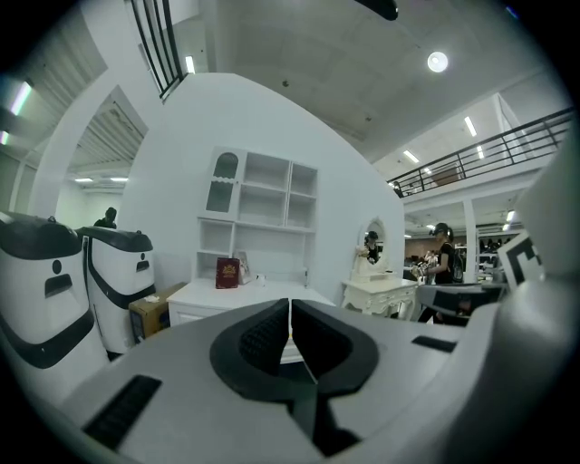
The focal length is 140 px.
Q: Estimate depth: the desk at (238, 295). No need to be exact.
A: 0.83 m
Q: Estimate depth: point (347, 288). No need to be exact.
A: 1.45 m
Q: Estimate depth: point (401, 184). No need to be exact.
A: 4.50 m
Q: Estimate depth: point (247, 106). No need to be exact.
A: 1.37 m
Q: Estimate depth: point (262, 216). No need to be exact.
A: 1.34 m
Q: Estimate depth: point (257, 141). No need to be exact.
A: 1.37 m
